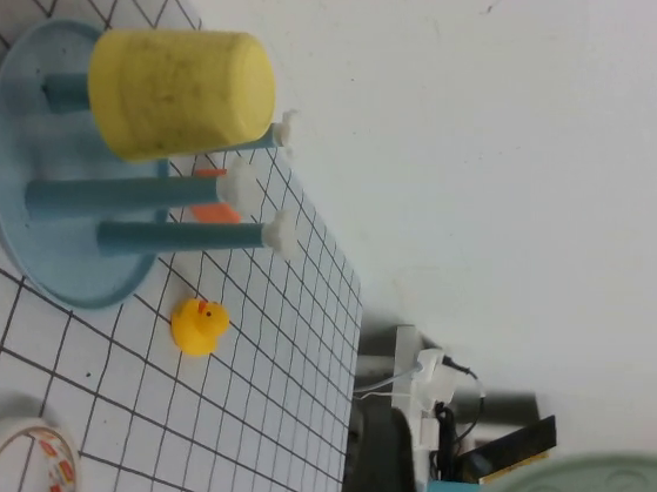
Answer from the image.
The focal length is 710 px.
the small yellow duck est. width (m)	0.042
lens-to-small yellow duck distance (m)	0.546
